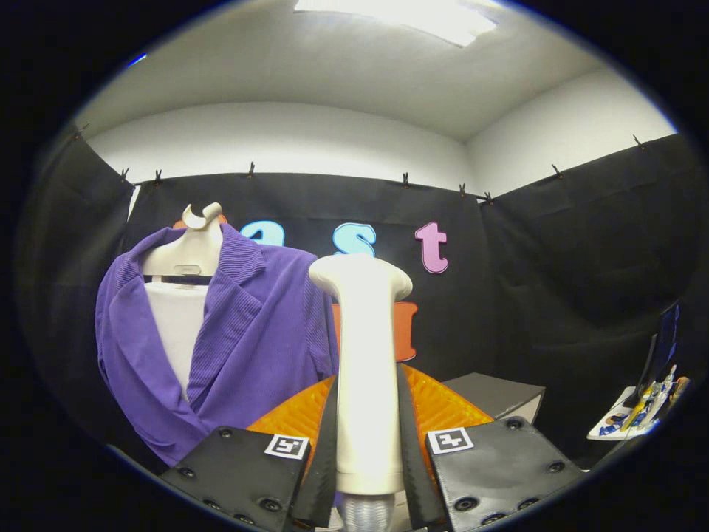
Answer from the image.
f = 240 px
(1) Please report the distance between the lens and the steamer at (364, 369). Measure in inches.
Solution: approx. 4 inches
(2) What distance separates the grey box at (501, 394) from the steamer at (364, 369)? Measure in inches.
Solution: approx. 26 inches
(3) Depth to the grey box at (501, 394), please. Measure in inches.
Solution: approx. 20 inches
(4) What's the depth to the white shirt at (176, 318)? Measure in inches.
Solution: approx. 11 inches
